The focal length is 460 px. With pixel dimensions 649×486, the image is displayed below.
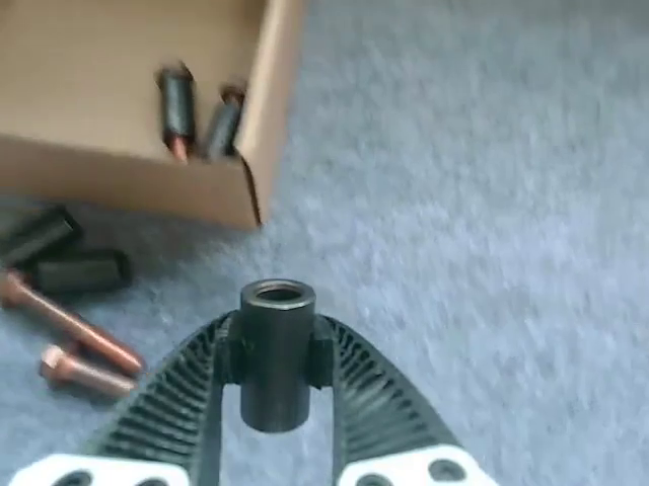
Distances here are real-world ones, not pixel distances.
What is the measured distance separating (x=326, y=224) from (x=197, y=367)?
0.141 metres

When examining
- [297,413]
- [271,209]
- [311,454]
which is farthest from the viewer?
[271,209]

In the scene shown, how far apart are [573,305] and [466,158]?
0.301ft

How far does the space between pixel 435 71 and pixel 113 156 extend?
18.5 cm

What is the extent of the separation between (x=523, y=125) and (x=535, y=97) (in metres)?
0.022

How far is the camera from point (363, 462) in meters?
0.079

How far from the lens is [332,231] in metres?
0.235

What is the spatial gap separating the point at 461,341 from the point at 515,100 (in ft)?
0.476

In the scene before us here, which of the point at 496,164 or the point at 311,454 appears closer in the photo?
the point at 311,454

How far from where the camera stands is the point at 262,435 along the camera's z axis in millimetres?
198

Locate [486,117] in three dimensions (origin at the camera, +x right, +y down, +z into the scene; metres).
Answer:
(0.087, -0.071, 0.260)

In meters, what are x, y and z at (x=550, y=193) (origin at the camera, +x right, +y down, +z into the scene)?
(0.115, -0.026, 0.242)

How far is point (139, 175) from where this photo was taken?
200mm

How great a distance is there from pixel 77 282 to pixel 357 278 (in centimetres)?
13.2

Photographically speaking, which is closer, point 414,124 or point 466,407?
point 466,407

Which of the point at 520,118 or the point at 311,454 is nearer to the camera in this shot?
the point at 311,454

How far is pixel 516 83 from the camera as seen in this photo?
270mm

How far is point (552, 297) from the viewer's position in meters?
0.222

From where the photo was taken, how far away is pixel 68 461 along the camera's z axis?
0.074m

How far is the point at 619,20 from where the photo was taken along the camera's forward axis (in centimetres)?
29.2

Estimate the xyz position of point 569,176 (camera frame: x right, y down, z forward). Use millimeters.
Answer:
(127, -36, 247)

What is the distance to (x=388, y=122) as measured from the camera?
25.8 centimetres

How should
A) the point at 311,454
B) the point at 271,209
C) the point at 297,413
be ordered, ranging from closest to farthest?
the point at 297,413 → the point at 311,454 → the point at 271,209
